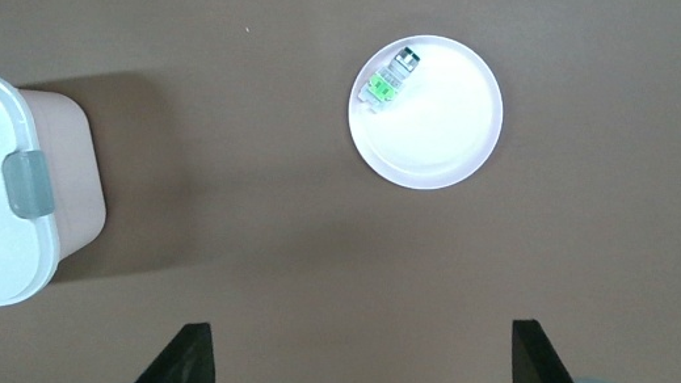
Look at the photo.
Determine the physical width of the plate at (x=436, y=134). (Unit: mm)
184 mm

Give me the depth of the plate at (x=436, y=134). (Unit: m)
0.621 m

